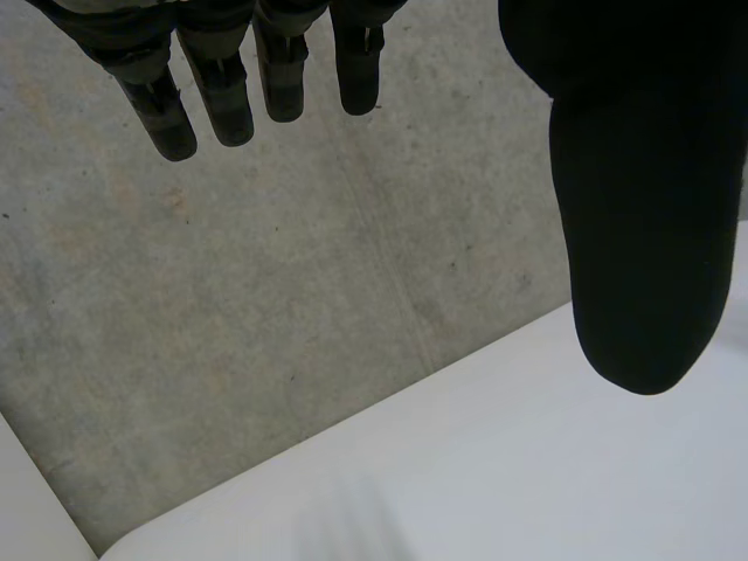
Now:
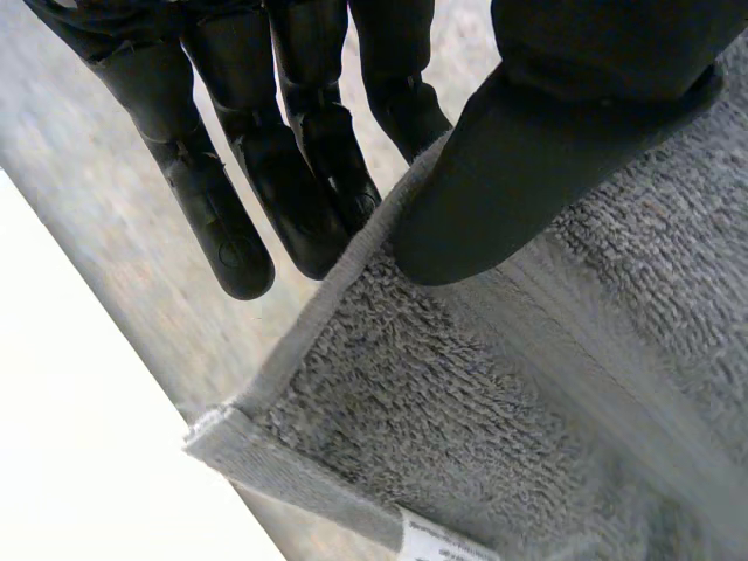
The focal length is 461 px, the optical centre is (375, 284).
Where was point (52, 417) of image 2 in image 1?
out of view
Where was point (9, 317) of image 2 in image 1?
out of view
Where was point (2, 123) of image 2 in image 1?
out of view
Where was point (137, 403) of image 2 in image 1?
out of view
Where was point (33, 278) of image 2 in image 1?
out of view
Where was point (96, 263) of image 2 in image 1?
out of view
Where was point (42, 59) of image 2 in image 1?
out of view
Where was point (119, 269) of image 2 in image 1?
out of view
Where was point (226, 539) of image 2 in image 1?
out of view
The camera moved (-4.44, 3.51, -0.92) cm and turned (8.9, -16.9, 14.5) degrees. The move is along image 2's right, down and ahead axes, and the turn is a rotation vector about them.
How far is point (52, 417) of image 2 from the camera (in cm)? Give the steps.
Same point in image 1: out of view, so can't triangulate
Depth by eye ~ 67.2 cm
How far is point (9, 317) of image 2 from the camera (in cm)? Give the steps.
Same point in image 1: out of view, so can't triangulate
Depth by eye ~ 69.1 cm
